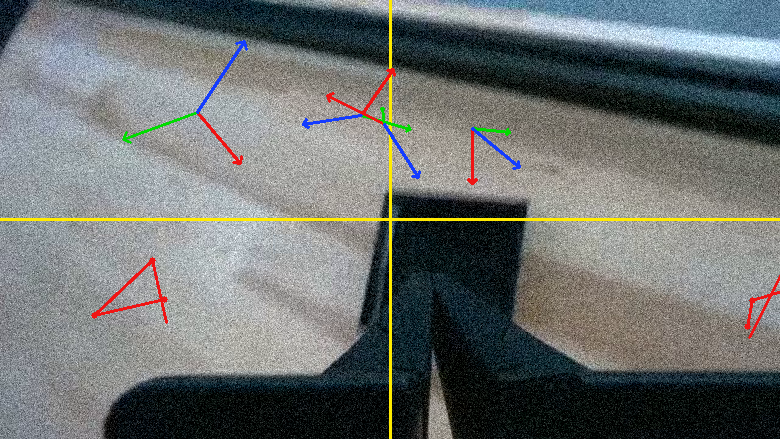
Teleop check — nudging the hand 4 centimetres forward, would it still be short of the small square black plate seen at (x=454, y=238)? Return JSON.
{"result": true}

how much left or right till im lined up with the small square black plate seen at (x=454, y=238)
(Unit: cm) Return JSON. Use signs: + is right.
{"right_cm": 1.4}

